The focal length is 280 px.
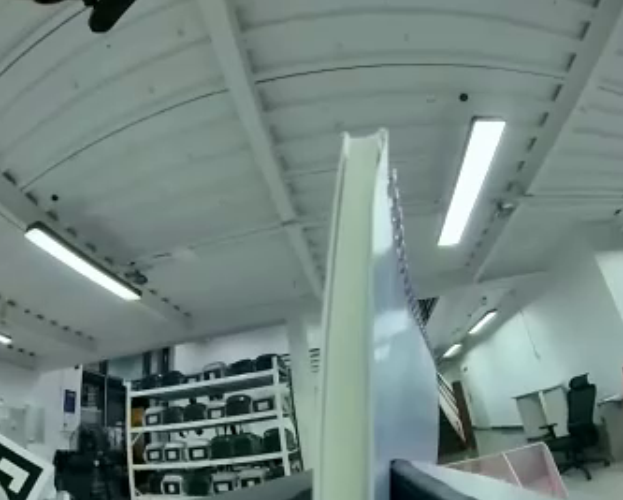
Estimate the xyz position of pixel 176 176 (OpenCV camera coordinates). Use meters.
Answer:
(-0.978, -0.546, 2.106)

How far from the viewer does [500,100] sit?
1.62 m

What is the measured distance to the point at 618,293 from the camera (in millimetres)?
1977

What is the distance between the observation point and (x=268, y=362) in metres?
3.05

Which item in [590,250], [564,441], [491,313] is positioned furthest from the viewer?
[491,313]

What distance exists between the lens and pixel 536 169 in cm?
187.5

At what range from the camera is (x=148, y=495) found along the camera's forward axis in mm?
2489

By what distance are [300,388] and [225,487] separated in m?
1.42

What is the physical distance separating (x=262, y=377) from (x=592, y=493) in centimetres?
351.9

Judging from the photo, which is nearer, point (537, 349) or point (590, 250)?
point (590, 250)

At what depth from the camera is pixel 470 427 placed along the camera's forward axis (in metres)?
3.61

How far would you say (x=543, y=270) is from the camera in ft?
10.40

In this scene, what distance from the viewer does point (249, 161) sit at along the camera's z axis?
2.07 m

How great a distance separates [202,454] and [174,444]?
0.44 meters

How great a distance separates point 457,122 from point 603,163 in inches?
68.43

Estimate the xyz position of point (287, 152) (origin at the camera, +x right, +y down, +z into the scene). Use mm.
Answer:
(-178, -671, 2032)

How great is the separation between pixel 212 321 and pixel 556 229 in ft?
15.33

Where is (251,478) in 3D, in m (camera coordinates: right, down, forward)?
(-0.772, 2.324, 2.429)

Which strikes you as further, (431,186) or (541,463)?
(431,186)

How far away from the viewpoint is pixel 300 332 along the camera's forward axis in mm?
3523

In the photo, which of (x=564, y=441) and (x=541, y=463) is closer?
(x=541, y=463)

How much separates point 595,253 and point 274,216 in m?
3.57

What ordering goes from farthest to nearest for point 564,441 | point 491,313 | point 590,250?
1. point 491,313
2. point 590,250
3. point 564,441
